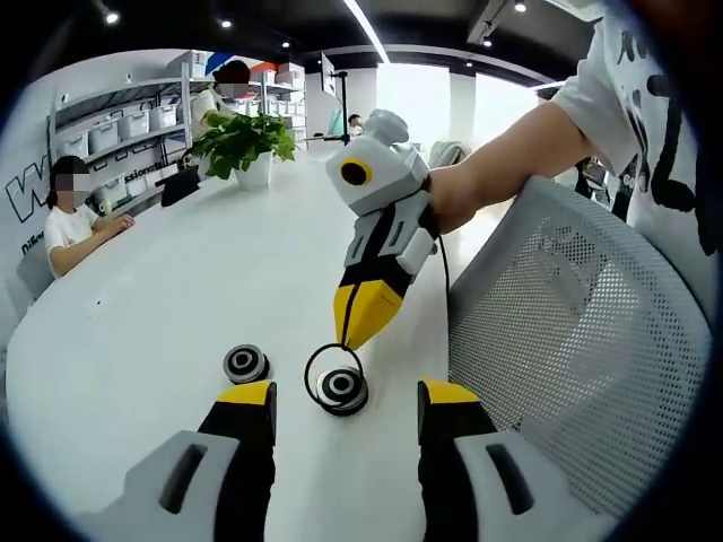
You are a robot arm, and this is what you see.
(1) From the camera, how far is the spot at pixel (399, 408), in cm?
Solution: 17.8 cm
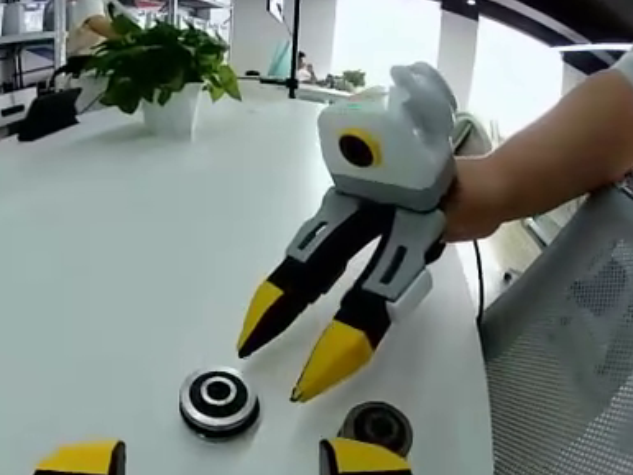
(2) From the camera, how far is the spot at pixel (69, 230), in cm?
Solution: 31.7 cm
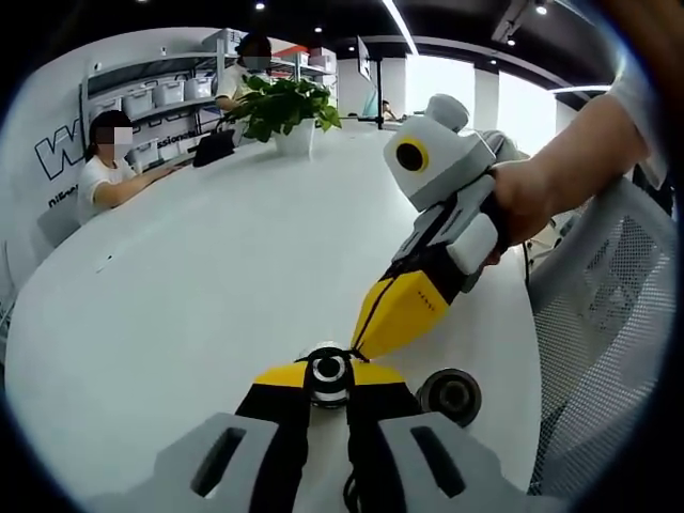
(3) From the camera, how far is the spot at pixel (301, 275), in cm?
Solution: 21.9 cm
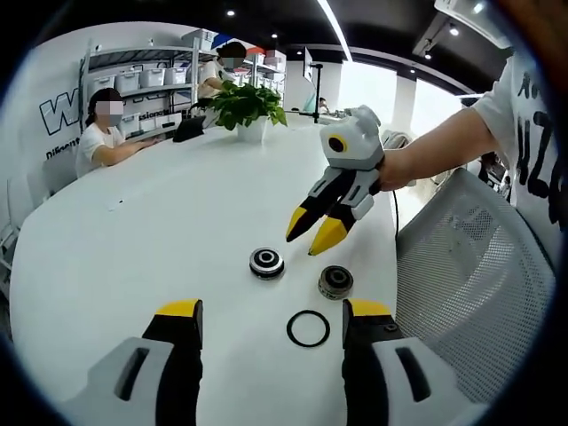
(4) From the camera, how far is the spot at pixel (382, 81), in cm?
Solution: 353.2 cm
